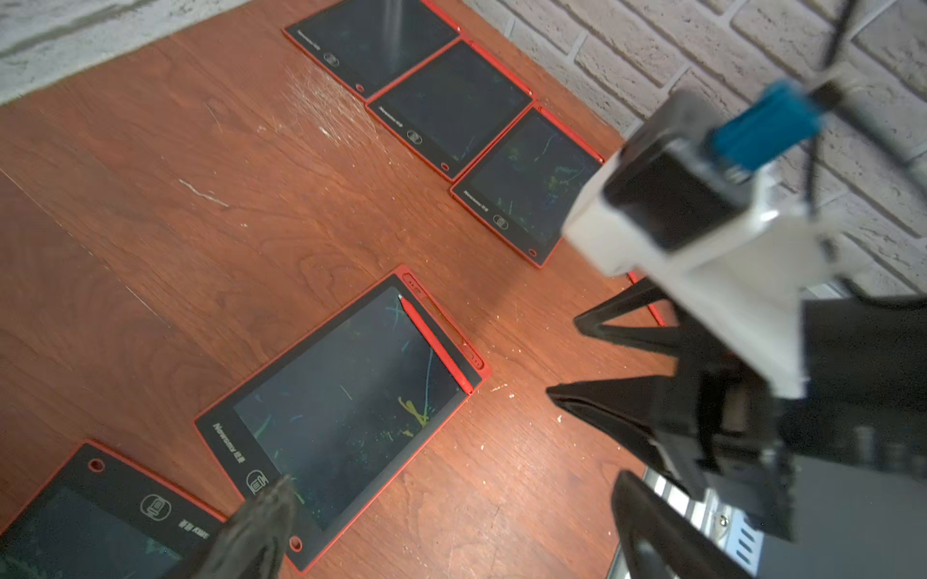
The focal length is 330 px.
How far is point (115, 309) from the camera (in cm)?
27.3
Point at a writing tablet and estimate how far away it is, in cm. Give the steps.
Location: (339, 411)
Edge pixels: (298, 341), (397, 473)
Apparent size = √((397 - 298)² + (473 - 341)²) = 165 px
Physical size ≈ 14.2 cm
Depth = focal length × physical size / apparent size = 330 × 14.2 / 165 = 28.4 cm
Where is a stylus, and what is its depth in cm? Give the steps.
Location: (432, 340)
Edge pixels: (400, 296), (471, 393)
Apparent size = √((471 - 400)² + (393 - 296)²) = 120 px
Physical size ≈ 11.5 cm
Depth = focal length × physical size / apparent size = 330 × 11.5 / 120 = 31.6 cm
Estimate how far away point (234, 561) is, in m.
0.067
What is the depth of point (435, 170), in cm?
39.5
